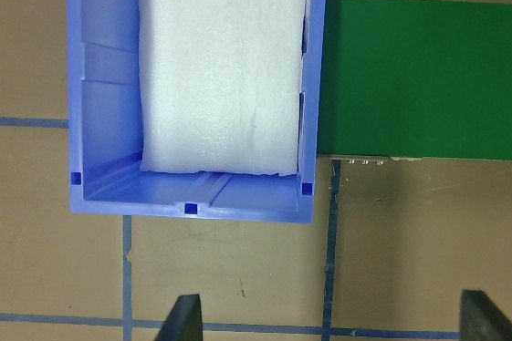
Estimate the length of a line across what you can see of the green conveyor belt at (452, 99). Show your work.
True size ≈ 14.6 cm
Opposite edges: (450, 157), (457, 2)
Size in the image = √((457 - 450)² + (157 - 2)²) = 155 px
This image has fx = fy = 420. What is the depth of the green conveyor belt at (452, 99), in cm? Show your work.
Depth = focal length · true size / size in the image = 420 · 14.6 / 155 = 39.6 cm
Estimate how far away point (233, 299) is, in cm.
50.7
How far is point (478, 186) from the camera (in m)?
0.49
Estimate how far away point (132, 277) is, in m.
0.50
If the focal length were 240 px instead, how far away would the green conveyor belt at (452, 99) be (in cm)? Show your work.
Depth = focal length · true size / size in the image = 240 · 14.6 / 155 = 22.6 cm
